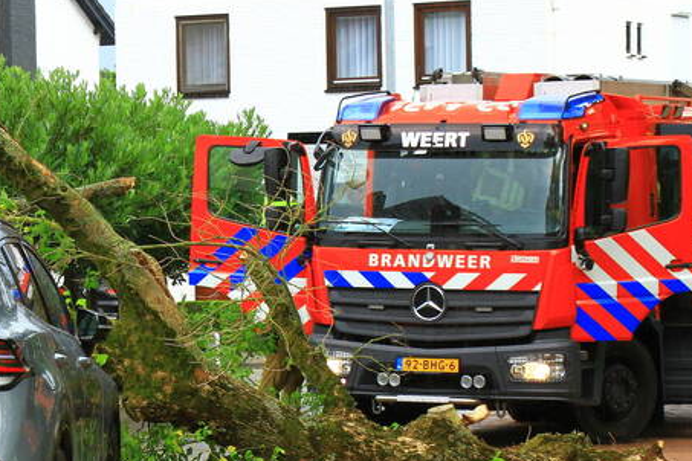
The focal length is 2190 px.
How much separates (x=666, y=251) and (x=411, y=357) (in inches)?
91.7

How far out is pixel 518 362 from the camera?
58.3 feet

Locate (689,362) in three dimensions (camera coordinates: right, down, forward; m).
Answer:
(3.02, 1.17, 19.57)

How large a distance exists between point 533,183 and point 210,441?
708 cm

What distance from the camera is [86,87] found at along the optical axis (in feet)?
92.3

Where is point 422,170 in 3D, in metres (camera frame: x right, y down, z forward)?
(0.62, -0.49, 18.13)

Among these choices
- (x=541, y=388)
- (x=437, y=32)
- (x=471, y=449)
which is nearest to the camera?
(x=471, y=449)

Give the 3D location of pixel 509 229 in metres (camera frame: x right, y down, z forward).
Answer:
(1.32, 0.00, 17.93)

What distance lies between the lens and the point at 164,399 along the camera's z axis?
1128 cm

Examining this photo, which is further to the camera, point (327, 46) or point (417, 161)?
point (327, 46)

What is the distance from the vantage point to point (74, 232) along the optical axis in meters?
11.2

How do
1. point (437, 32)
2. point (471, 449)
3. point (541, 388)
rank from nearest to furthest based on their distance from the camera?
point (471, 449) → point (541, 388) → point (437, 32)

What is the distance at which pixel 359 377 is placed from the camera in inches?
718

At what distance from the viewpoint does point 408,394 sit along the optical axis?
59.0 ft

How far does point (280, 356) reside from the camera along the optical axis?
12.5 meters

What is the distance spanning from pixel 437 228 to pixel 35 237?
6657mm

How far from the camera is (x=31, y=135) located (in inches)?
1056

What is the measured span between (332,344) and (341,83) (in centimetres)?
2407

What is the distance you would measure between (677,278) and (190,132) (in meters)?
12.1

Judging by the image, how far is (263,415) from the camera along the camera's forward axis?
1138 centimetres

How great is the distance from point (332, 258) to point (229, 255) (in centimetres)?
602

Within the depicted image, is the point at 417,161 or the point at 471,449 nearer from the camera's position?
the point at 471,449
